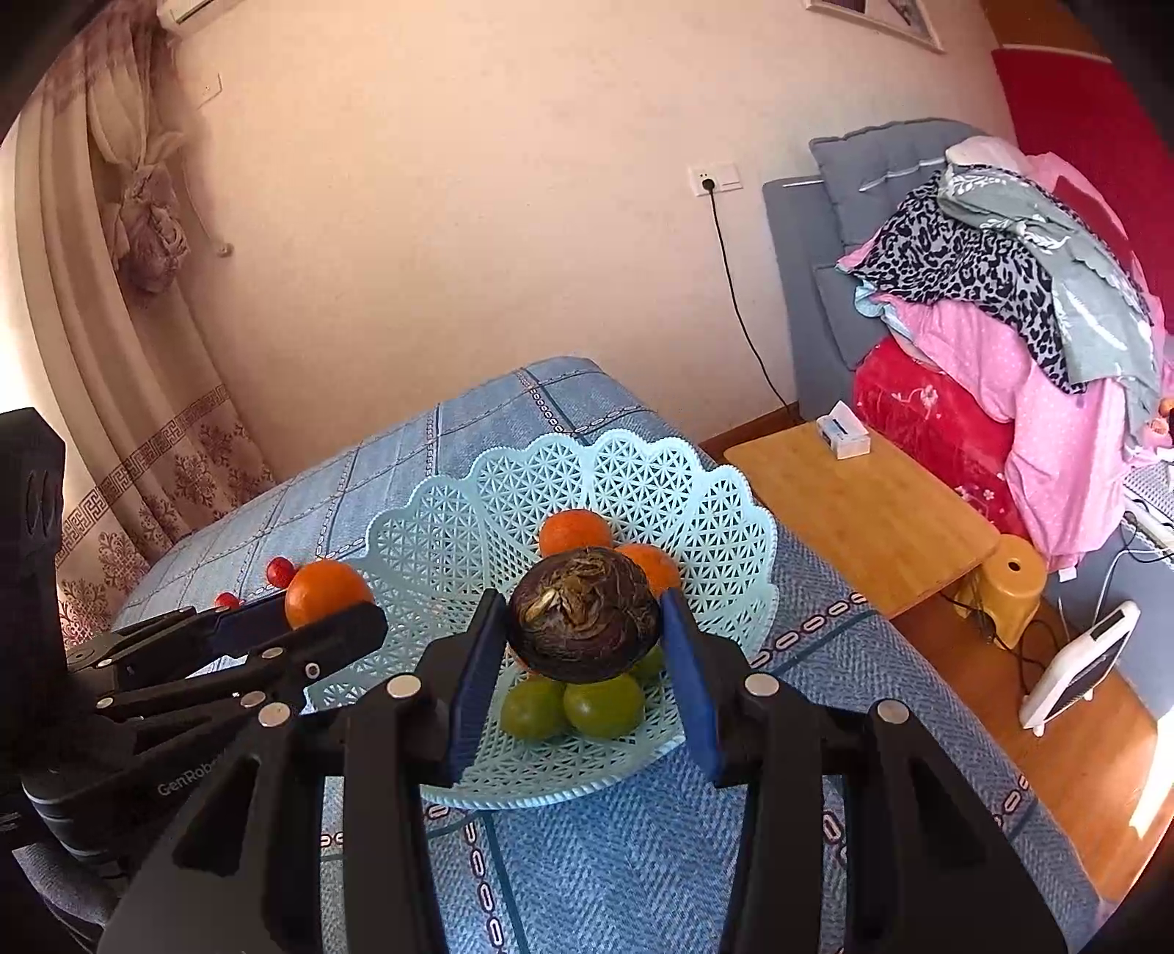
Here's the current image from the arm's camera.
Which way does the red apple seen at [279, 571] need to move, left or right, to be horizontally centred in the photo?
right

Judging by the photo, is the pale blue lattice basket seen at [462, 538] more to the left or more to the right than the red apple?
right

On the image's horizontal axis, does the dark brown wrinkled round fruit seen at [585, 607] fall left or right of the red apple?
right

The dark brown wrinkled round fruit seen at [585, 607] is staying where it is; to get the pale blue lattice basket seen at [462, 538] there, must it go farther from the camera or closer to it?
closer

If the dark brown wrinkled round fruit seen at [585, 607] were pushed to the red apple, would it move closer to the viewer or farther from the viewer?
farther

Does the dark brown wrinkled round fruit seen at [585, 607] measure over 2.7 centimeters across? Write 1 for yes and 0 for no.
1

